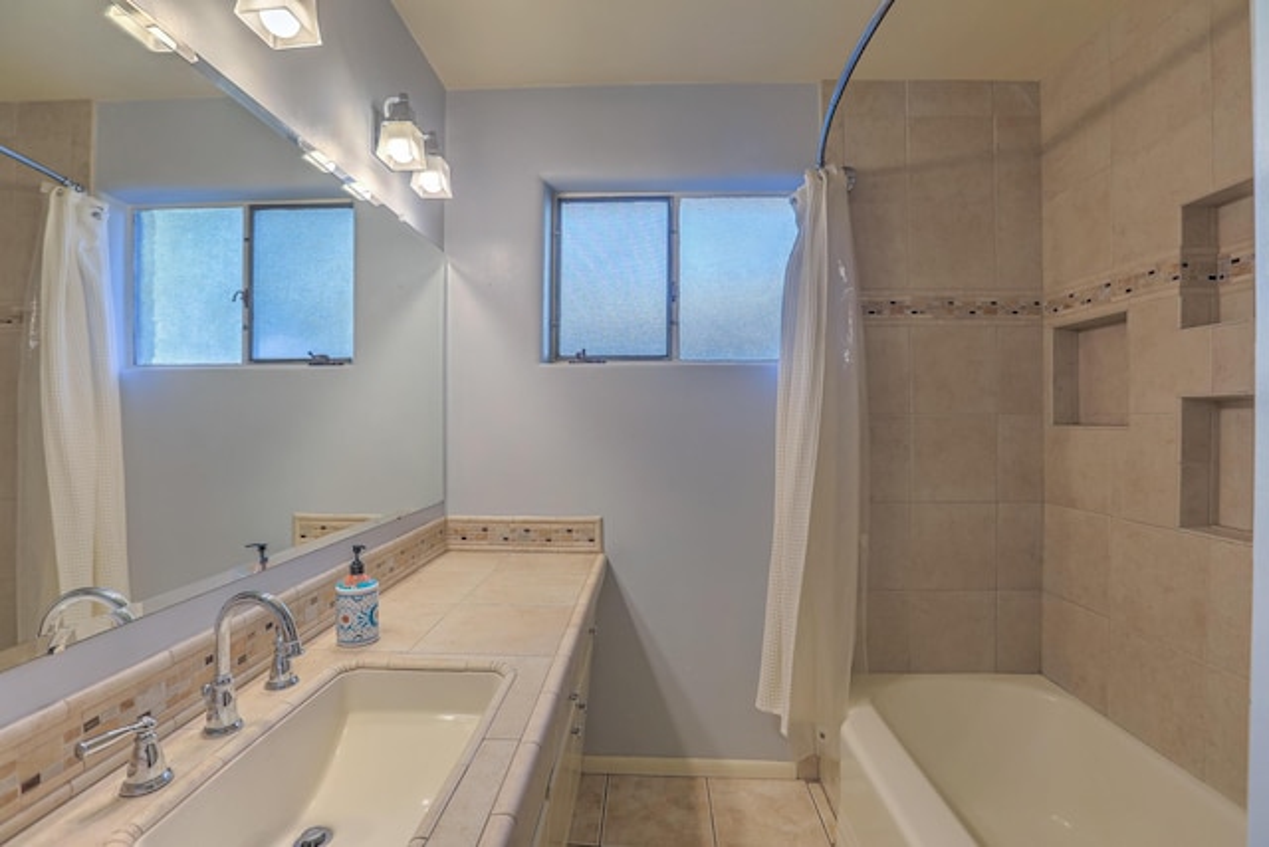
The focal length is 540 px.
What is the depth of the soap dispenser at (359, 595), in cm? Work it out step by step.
Edges: (355, 544), (357, 647)
Actual size ≈ 22.2 cm
Size in pixels = √((357 - 355)² + (647 - 544)²) = 103 px
Depth = focal length · actual size / size in pixels = 540 · 22.2 / 103 = 116.4 cm
